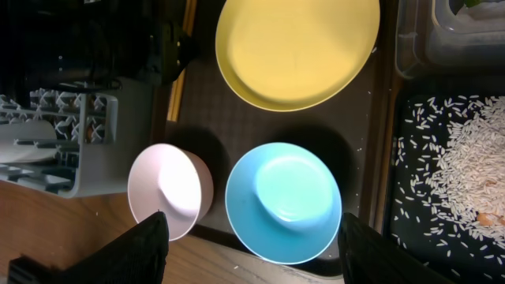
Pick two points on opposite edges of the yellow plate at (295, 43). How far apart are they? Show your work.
Actual span ≈ 17.3 cm
Edge pixels: (216, 55), (368, 55)
Apparent span = 368 - 216 = 152 px
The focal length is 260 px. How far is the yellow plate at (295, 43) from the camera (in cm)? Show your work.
Distance from the camera = focal length * actual span / apparent span = 260 * 17.3 / 152 = 29.6 cm
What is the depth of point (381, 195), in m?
0.256
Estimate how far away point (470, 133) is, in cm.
22.9
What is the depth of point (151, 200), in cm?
35.7
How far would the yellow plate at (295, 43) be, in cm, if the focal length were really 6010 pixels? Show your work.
Distance from the camera = focal length * actual span / apparent span = 6010 * 17.3 / 152 = 684.0 cm
